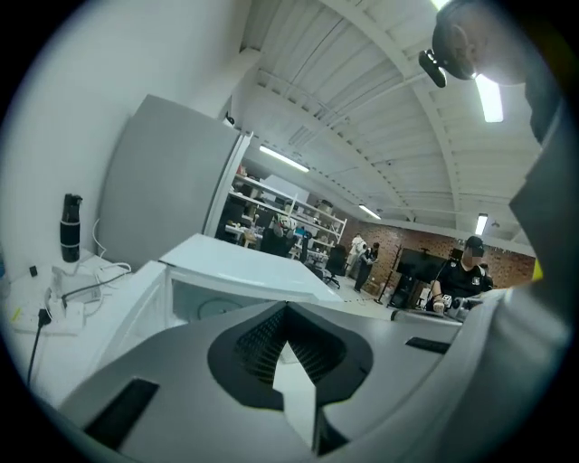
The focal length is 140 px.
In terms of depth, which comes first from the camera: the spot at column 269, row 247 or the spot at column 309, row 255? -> The spot at column 269, row 247
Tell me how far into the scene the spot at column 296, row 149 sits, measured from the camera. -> 291 centimeters
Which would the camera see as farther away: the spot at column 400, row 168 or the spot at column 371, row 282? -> The spot at column 371, row 282
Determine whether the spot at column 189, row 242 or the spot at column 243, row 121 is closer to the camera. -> The spot at column 189, row 242
